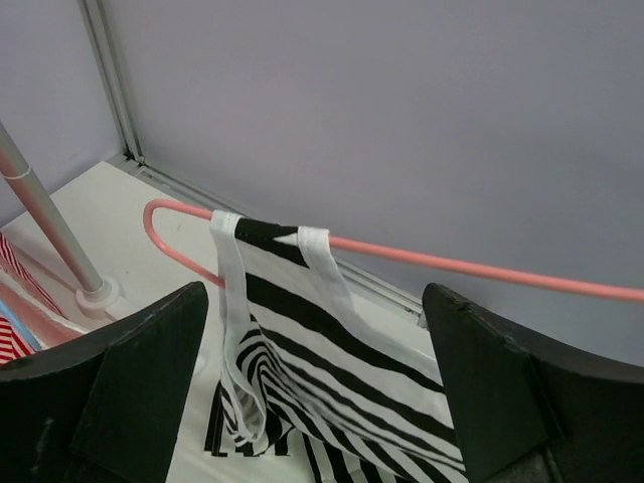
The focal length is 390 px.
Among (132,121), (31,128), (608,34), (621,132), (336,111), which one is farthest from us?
(132,121)

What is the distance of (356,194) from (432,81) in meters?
0.207

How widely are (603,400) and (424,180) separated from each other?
484 mm

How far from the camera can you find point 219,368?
1.720 ft

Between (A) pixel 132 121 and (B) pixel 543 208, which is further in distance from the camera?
(A) pixel 132 121

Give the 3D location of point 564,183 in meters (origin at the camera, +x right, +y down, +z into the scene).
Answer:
(0.269, -0.069, 0.434)

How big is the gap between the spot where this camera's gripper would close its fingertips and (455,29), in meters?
0.355

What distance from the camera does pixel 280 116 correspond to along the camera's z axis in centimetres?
56.1

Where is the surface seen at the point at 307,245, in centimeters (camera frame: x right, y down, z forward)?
(-0.6, 0.0, 15.5)

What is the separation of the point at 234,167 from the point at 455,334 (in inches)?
24.27

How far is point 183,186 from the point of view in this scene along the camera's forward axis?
74.6 cm

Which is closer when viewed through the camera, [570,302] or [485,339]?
[485,339]

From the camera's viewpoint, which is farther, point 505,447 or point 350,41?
point 350,41

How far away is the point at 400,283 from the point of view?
677 millimetres

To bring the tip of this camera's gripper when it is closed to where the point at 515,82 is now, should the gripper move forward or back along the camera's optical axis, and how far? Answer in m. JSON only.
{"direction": "forward", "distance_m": 0.239}

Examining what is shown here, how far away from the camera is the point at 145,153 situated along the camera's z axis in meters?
0.777

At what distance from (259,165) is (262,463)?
0.436 m

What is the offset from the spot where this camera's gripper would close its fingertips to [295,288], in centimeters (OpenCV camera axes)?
(-1.1, 0.0, 3.1)

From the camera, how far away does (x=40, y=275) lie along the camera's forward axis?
1.823ft

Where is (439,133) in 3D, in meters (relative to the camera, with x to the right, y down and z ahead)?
(0.138, -0.133, 0.465)

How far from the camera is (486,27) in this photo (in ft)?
1.213

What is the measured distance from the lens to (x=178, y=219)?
0.664 meters

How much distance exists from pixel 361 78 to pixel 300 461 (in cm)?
46.6

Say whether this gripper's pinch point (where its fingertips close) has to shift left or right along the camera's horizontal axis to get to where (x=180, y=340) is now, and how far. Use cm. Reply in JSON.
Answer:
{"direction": "left", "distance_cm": 4.3}

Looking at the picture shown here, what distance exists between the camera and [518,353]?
83 millimetres

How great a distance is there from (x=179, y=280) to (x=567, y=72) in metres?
0.547

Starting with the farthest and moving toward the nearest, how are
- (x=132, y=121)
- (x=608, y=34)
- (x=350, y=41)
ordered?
(x=132, y=121), (x=350, y=41), (x=608, y=34)
